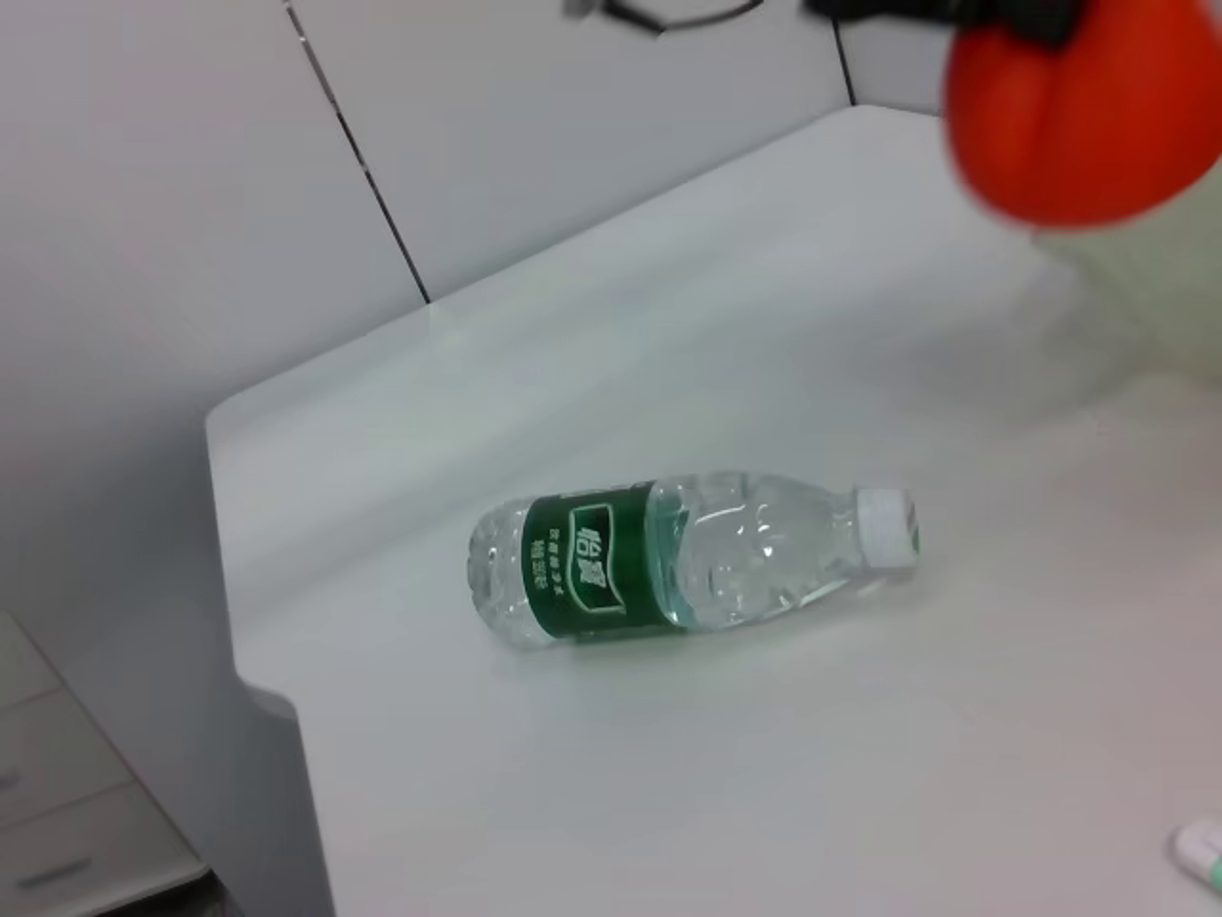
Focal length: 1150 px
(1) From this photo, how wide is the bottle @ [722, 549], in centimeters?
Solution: 6.0 cm
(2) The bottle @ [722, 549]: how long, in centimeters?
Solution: 18.0 cm
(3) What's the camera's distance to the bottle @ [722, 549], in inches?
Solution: 17.0 in
